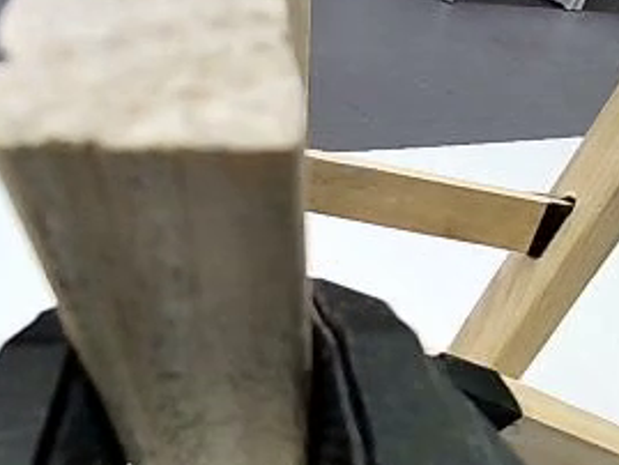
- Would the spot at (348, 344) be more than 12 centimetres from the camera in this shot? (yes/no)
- no
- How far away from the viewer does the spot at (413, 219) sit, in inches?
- 7.8 inches
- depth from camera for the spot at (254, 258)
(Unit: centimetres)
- 6.1 centimetres
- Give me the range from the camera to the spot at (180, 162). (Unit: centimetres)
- 5.5 centimetres
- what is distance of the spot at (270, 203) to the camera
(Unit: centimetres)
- 5.8 centimetres
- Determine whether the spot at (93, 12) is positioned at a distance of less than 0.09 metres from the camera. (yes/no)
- yes
